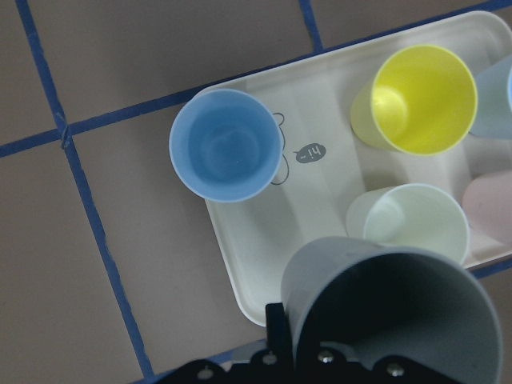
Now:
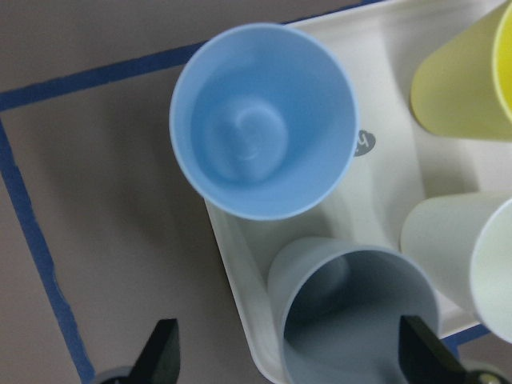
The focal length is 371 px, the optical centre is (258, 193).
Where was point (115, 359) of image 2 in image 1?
[144, 301]
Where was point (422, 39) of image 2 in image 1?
[360, 76]
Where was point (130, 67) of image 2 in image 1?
[154, 104]
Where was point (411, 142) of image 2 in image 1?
[353, 152]
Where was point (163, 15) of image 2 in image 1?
[175, 68]
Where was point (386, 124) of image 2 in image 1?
[333, 139]
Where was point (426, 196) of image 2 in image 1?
[366, 189]
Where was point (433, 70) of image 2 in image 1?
[358, 102]
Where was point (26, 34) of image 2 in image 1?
[88, 84]
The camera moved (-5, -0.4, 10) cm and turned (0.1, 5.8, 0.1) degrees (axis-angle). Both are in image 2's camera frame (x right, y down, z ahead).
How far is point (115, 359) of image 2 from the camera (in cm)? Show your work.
In image 1: (144, 301)
Lens distortion: small
Without the rotation = (144, 301) rotated by (-0.1, -5.8, -0.1) degrees = (102, 306)
Disparity in y = 306 - 359 = -53 px
Pixels from centre = 306 - 193 = 113 px
Depth = (focal length · move down - pixels from centre · move ahead) / disparity = (371 · (-0.4) - 113 · 10) / (-53) = (-148.4 - 1130) / (-53) = -1278.4 / (-53) = 24.1 cm
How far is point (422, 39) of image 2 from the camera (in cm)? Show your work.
In image 1: (360, 76)
Lens distortion: small
Without the rotation = (360, 76) rotated by (-0.1, -5.8, -0.1) degrees = (320, 79)
Disparity in x = 320 - 422 = -102 px
Pixels from centre = 320 - 258 = 62 px
Depth = (focal length · move right - pixels from centre · move ahead) / disparity = (371 · (-5) - 62 · 10) / (-102) = (-1855 - 620) / (-102) = -2475 / (-102) = 24.3 cm
